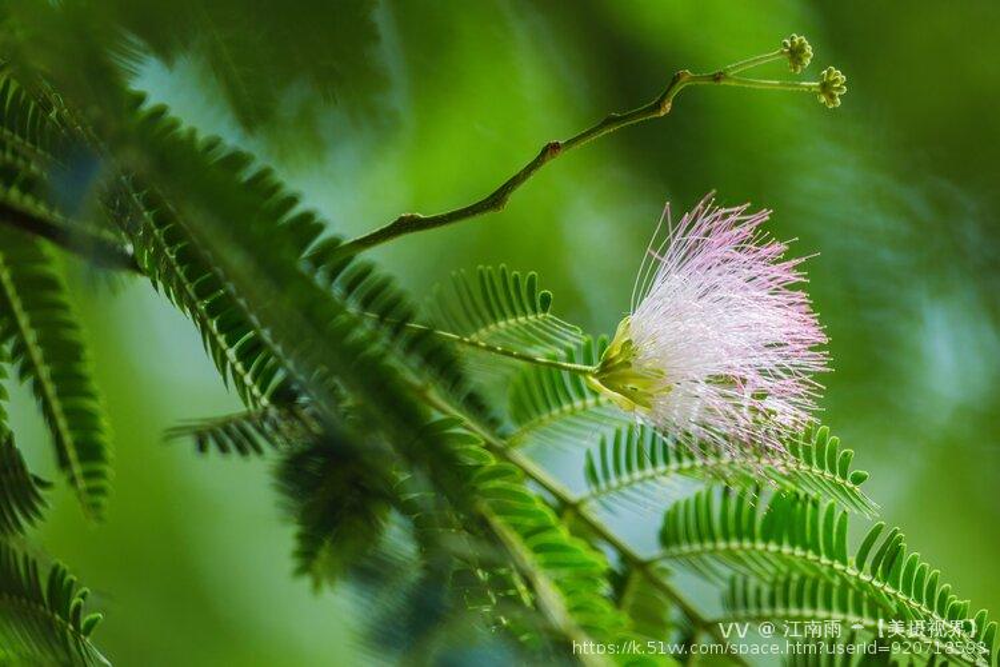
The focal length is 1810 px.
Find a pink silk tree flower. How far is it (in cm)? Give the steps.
Location: (716, 335)
Opposite edges: (708, 196), (719, 450)
Apparent size = sqrt((719 - 708)^2 + (450 - 196)^2) = 254 px
Physical size: about 4.5 cm
Depth = focal length * physical size / apparent size = 1810 * 4.5 / 254 = 32.1 cm
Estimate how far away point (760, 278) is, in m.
0.328
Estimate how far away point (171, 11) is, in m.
0.281
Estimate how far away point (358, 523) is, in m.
0.207
